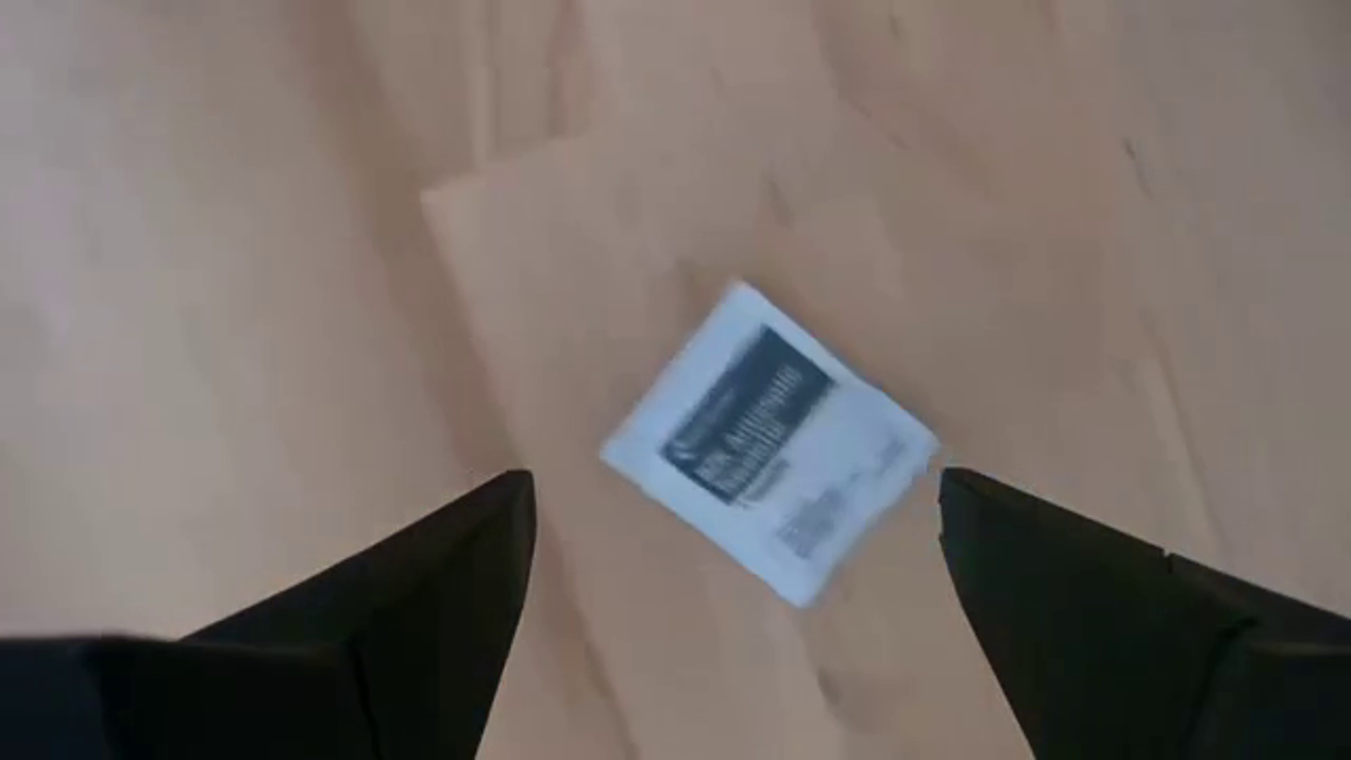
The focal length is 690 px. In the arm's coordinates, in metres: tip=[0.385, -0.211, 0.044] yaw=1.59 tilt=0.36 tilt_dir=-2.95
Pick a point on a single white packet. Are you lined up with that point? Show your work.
Single white packet: pixel (771, 446)
Spot straight below the gripper: (740, 474)
Error right in the image ≈ 0.007 m
Error up in the image ≈ 0.006 m
Image right, in the arm's axes = (cos(yaw), sin(yaw)) = (cos(1.59), sin(1.59)) = (-0.019, 1.000)
Image up, in the arm's axes = (-sin(yaw), cos(yaw)) = (-1.000, -0.019)
Move = error right × image right + error up × image up = 0.007 × (-0.019, 1.000) + 0.006 × (-1.000, -0.019) = (-0.006, 0.007) m
Goal = tip + move = (0.385, -0.211) + (-0.006, 0.007) = (0.379, -0.204) m
Distance to move = √((-0.006)² + 0.007²) = 0.009 m
Lined up (within 0.02 m)? 0.009 < 0.02, so yes
